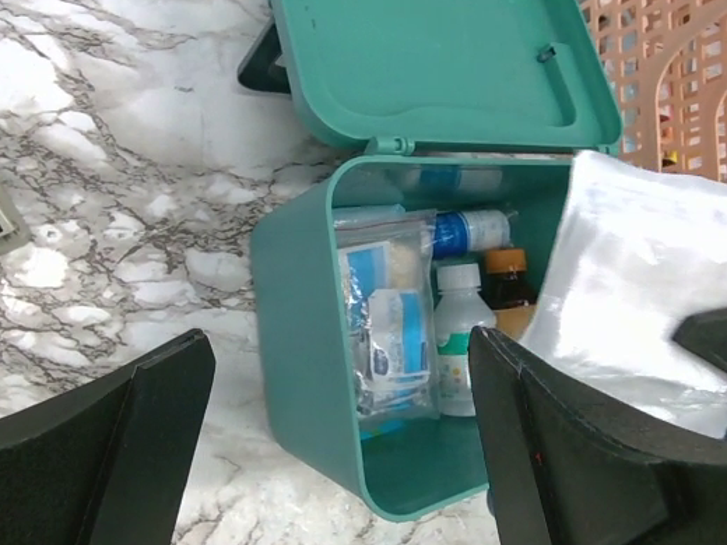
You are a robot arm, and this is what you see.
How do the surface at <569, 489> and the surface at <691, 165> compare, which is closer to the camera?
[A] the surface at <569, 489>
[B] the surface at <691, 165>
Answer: A
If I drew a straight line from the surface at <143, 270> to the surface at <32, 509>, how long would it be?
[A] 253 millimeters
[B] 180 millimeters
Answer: A
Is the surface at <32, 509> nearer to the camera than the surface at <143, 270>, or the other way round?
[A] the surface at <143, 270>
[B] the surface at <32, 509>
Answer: B
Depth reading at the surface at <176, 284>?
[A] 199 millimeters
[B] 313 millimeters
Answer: B
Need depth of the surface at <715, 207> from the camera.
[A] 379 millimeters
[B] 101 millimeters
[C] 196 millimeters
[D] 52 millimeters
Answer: C
